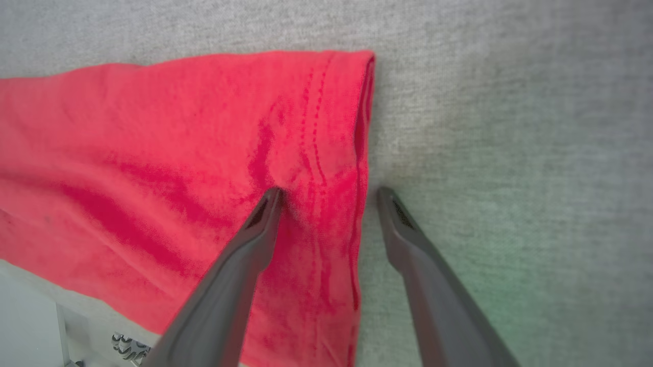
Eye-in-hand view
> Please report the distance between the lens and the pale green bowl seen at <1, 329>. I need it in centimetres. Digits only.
pale green bowl not found
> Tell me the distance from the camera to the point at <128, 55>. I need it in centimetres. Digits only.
11.8
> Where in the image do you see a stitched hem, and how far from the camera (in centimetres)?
<365, 153>, 8.5 centimeters
